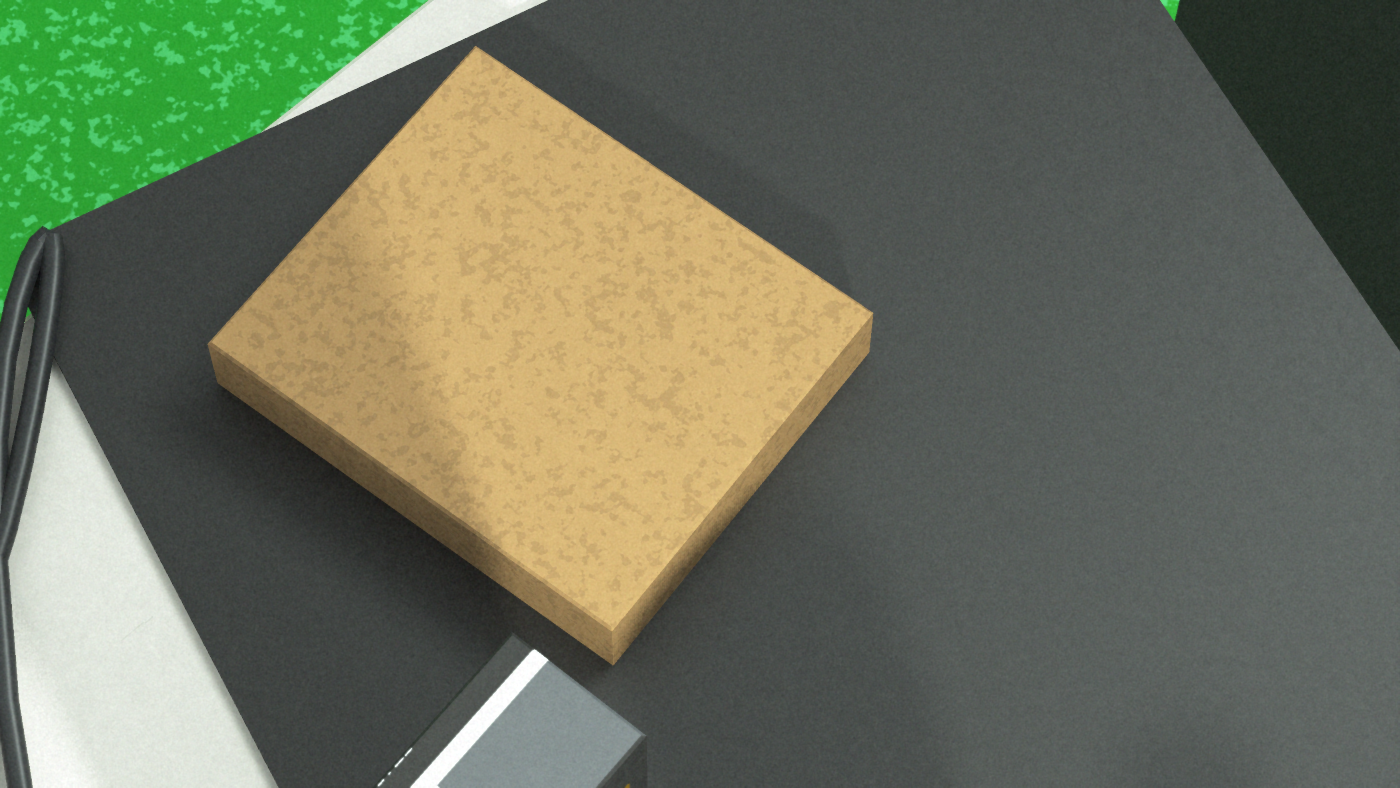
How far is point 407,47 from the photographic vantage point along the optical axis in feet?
3.577

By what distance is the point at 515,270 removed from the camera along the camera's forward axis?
102.9 centimetres

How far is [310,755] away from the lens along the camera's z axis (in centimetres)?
99.9

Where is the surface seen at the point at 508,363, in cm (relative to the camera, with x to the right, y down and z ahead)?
(-5.0, -0.8, 101.8)

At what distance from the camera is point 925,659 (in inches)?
39.81

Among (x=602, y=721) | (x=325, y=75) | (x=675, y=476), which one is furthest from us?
(x=325, y=75)

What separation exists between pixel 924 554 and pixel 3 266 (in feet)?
2.891

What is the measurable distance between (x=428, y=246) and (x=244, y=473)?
78 millimetres

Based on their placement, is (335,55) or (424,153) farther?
(335,55)

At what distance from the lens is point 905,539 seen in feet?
3.364

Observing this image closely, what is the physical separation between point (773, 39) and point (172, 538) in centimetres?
22.2

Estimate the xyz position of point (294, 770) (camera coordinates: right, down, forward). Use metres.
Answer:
(-0.105, 0.097, 0.997)

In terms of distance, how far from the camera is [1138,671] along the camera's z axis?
101.0 cm

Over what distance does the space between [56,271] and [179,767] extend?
145 mm

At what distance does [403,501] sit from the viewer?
1016mm

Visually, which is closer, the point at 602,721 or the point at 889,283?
the point at 602,721

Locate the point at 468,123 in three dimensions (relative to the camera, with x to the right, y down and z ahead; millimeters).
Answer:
(-63, -73, 1048)

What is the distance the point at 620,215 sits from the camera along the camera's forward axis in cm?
103.6

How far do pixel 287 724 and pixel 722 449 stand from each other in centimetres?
13.4

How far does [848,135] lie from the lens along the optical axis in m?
1.077

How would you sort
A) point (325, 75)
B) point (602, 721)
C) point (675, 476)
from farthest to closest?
point (325, 75), point (675, 476), point (602, 721)

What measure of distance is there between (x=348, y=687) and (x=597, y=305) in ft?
0.395

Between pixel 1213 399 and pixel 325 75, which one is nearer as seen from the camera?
pixel 1213 399
